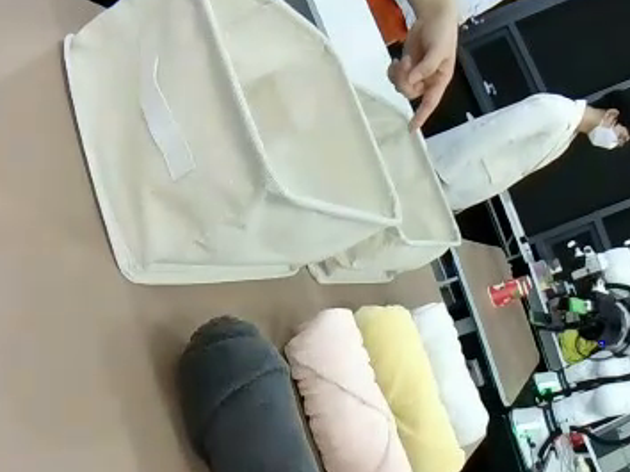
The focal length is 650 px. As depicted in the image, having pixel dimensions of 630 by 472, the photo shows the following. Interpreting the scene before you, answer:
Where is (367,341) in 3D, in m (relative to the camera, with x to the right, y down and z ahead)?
(0.060, 0.119, 0.727)

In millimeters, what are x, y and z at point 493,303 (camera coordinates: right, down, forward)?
(680, 248, 2386)

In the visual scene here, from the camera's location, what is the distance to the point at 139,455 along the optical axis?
0.387 meters

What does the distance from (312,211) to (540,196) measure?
4489 millimetres

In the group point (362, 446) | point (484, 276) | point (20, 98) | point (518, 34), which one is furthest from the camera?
point (518, 34)

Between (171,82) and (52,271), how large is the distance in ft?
0.499

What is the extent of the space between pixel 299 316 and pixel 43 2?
0.393 m

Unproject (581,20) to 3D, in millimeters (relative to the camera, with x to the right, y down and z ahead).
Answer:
(1986, -1679, 4457)

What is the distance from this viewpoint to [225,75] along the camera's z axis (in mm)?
415

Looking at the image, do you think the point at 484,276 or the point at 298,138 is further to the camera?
the point at 484,276

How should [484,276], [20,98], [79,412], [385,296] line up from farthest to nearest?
1. [484,276]
2. [385,296]
3. [20,98]
4. [79,412]

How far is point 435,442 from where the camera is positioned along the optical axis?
700mm

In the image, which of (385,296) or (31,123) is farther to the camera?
(385,296)

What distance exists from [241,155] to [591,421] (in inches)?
77.59

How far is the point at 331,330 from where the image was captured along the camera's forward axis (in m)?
0.585

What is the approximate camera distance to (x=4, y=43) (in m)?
0.424

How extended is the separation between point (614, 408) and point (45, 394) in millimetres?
2042

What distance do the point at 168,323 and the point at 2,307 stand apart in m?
0.152

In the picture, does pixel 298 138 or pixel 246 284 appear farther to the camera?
pixel 298 138

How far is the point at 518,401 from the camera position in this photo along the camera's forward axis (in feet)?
7.538

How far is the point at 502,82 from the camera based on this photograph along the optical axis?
15.633ft

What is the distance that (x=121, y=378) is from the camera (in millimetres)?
402

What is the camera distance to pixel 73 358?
1.224ft
